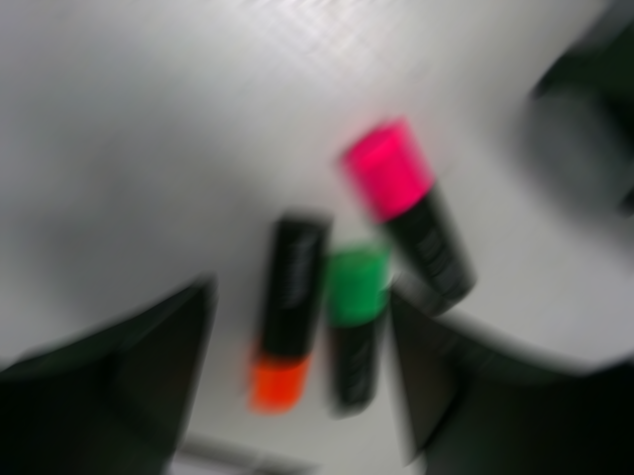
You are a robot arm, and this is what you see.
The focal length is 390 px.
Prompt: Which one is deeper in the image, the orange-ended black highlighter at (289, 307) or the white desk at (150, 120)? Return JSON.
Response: {"result": "orange-ended black highlighter"}

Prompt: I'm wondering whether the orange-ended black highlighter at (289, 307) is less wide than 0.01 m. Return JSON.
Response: {"result": false}

